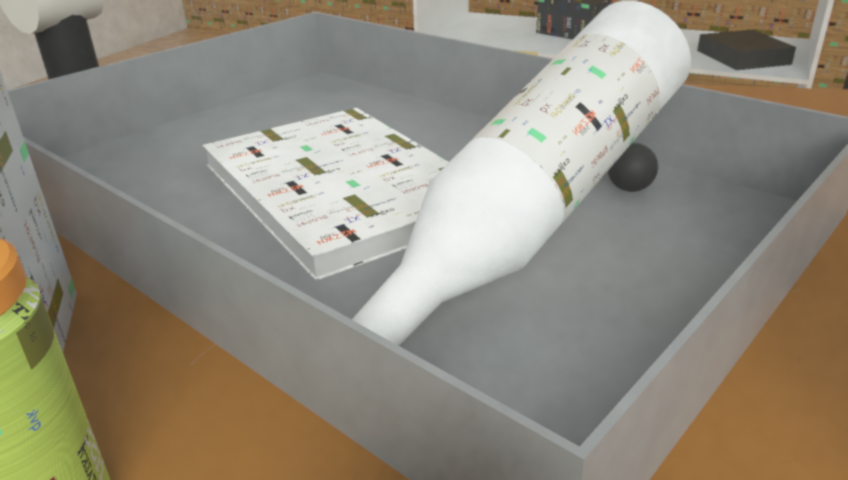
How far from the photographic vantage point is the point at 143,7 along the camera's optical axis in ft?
12.619

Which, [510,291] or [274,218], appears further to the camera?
[274,218]

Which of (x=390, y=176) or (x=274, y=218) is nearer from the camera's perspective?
(x=274, y=218)

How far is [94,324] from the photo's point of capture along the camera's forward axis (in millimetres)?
444

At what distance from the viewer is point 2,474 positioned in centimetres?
26.4

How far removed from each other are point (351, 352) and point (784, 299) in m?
0.291

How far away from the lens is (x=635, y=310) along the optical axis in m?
0.435

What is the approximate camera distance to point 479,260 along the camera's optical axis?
0.390m

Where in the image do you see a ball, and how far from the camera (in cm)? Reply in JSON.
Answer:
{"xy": [634, 168], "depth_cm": 54.8}

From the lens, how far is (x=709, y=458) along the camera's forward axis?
338 mm

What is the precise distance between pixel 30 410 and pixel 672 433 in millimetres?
276

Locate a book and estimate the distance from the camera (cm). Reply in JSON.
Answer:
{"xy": [329, 186], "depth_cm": 55.2}

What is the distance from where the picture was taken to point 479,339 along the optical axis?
0.415m

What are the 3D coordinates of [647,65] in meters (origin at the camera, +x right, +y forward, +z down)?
(0.141, 0.442, -0.110)

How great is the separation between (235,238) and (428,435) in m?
0.277

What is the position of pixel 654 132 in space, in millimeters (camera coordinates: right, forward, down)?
(200, 610, -93)

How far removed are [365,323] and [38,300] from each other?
0.160 m

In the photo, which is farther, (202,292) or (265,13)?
(265,13)

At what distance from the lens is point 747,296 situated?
1.187ft
